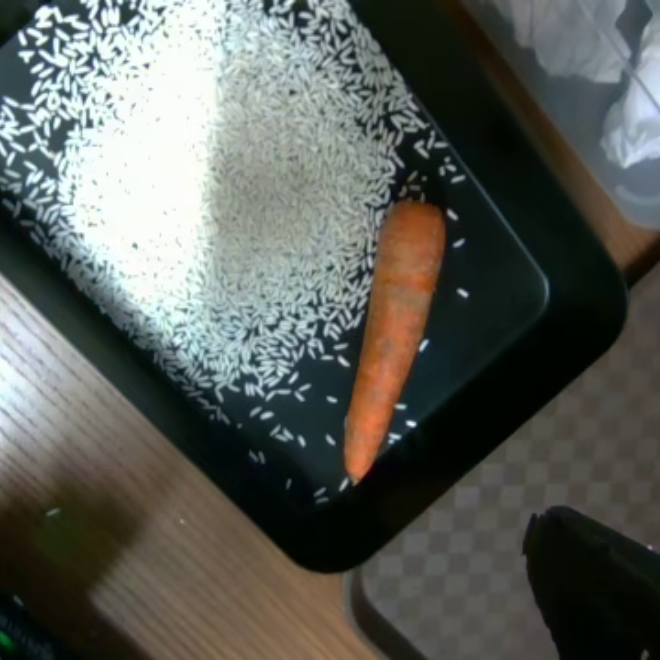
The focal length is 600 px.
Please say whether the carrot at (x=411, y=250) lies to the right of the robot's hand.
yes
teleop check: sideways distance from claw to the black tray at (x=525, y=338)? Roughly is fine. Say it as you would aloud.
right one hundred thirty-seven millimetres
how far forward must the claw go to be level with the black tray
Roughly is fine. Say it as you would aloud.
one hundred eighty-nine millimetres
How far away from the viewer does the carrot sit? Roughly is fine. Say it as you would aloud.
two hundred forty-eight millimetres
